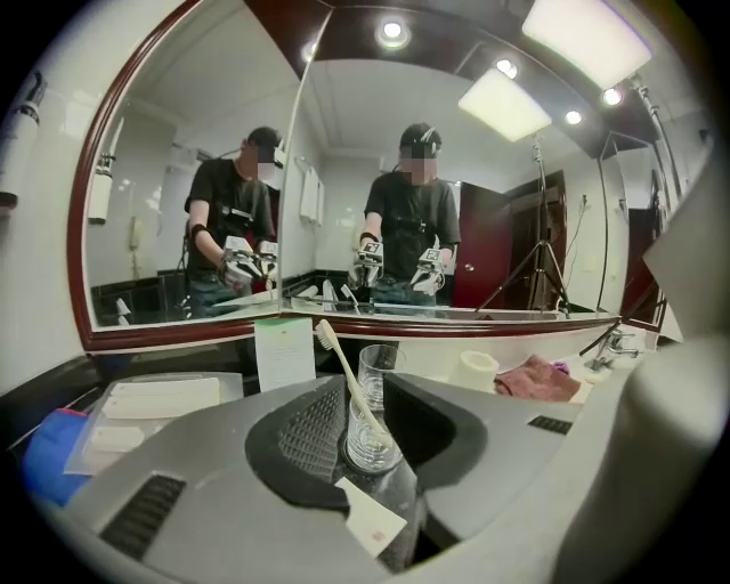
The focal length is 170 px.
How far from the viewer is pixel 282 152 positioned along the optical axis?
0.260 m

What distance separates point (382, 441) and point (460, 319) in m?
0.271

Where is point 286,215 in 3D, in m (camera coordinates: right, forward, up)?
(-0.421, 0.903, 0.428)

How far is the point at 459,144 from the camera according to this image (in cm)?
114.7

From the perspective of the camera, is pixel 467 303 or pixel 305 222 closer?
pixel 305 222

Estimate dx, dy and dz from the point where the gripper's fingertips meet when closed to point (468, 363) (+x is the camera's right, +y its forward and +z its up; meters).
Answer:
(0.158, 0.117, -0.061)

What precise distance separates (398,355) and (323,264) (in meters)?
1.555

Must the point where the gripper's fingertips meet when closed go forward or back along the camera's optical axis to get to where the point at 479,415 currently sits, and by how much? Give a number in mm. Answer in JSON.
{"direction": "back", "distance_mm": 64}

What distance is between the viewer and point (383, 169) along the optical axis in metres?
1.563

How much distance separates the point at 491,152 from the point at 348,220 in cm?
156.3

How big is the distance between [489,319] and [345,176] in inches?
70.82

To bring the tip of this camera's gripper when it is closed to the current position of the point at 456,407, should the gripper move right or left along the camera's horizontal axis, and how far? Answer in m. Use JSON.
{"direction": "right", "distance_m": 0.030}

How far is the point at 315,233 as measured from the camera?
156.5 centimetres

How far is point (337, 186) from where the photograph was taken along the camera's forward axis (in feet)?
5.205

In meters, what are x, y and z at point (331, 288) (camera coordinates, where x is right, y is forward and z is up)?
(-0.228, 1.348, 0.009)

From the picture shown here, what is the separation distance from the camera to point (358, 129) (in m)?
1.173

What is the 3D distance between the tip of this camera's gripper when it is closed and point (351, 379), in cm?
8.7

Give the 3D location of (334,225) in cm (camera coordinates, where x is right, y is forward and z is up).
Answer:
(-25.5, 165.8, 64.4)

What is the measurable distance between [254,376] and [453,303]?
1763 mm

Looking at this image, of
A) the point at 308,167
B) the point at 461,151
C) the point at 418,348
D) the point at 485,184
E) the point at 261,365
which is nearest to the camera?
the point at 261,365

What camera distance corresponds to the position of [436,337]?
12.33 inches

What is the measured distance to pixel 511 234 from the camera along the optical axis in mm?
1496

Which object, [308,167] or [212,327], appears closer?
[212,327]

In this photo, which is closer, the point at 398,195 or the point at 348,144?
the point at 398,195

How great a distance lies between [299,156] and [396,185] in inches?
25.53

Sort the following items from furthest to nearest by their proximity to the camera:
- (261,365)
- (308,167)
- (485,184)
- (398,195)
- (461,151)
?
(485,184) → (461,151) → (308,167) → (398,195) → (261,365)

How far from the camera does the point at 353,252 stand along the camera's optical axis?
170.8 cm
